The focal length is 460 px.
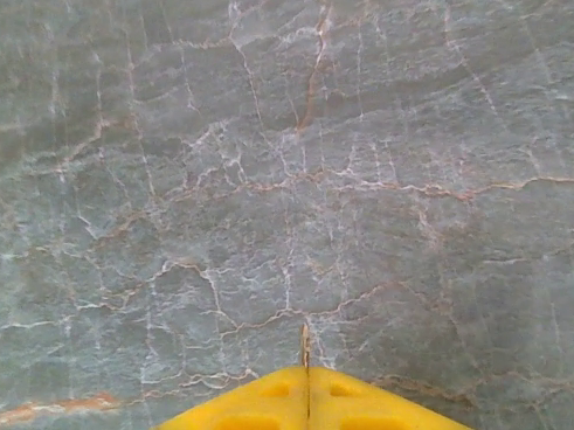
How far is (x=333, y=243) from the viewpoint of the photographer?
134 mm

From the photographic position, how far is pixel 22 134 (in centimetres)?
18.4

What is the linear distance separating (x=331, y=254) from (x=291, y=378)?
2.16 inches

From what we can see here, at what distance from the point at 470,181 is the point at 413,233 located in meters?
0.021

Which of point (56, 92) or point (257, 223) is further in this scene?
point (56, 92)

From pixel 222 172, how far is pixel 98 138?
0.176ft

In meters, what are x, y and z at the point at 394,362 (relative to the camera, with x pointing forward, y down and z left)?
(0.124, 0.041, -0.030)

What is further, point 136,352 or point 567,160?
point 136,352

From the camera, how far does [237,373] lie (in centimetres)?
13.9

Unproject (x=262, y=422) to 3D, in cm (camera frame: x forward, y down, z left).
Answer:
(7.1, 3.3, 0.4)

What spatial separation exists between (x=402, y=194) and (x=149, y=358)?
9.6cm

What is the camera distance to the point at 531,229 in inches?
4.58

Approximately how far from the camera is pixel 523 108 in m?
0.121

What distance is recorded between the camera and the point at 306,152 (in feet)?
0.464

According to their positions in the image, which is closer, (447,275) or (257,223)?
(447,275)

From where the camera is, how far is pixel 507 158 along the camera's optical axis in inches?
4.76

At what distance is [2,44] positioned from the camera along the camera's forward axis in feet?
0.639

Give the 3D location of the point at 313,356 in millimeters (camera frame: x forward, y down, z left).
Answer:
(131, 41, -8)

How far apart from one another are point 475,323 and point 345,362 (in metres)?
0.037

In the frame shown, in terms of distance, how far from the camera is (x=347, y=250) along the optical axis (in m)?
0.133

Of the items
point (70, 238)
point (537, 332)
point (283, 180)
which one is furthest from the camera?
point (70, 238)

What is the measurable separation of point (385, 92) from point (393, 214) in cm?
3.7

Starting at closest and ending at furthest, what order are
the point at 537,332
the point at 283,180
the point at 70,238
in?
the point at 537,332
the point at 283,180
the point at 70,238
